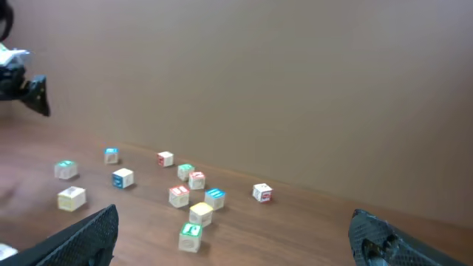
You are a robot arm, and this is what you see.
How far would I have to move to get from the red-faced cube located at (x=261, y=189) to the yellow-topped cube located at (x=201, y=210) in a straight line (meters)? Reply in plain English.
Answer:
0.162m
Which of the yellow-faced cube located at (x=71, y=198) and the red-faced cube located at (x=261, y=189) is at the greater distance from the camera? Reply in plain English.
Answer:
The red-faced cube, it's more distant.
From this vantage point, how far off is the yellow-topped cube located at (x=201, y=210) (meters)? Reply in plain English.
Answer:
Maybe 0.424m.
The red-faced cube located at (x=261, y=189) less wide than 0.027m?
Answer:
no
